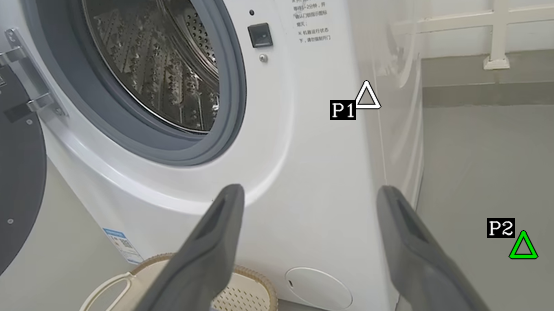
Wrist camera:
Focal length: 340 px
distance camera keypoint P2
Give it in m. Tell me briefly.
It's roughly 0.574 metres from the lens.
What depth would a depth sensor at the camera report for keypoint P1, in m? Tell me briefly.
Close to 0.322 metres.
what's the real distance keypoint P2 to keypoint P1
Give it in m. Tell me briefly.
Approximately 0.493 metres.
